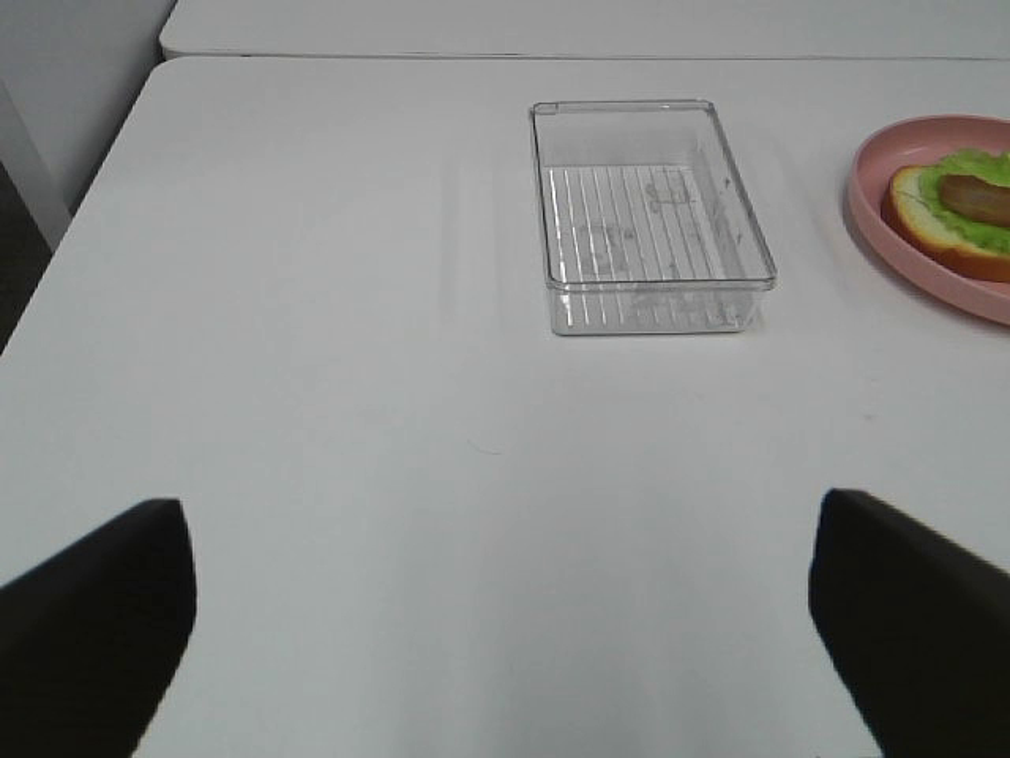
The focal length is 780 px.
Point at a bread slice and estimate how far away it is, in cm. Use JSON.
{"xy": [906, 213], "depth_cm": 52.4}
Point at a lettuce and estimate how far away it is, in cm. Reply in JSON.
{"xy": [969, 161], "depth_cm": 54.5}
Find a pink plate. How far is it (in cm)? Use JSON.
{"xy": [917, 141], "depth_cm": 58.9}
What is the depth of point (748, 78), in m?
0.679
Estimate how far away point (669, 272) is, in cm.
51.8
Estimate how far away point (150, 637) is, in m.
0.107
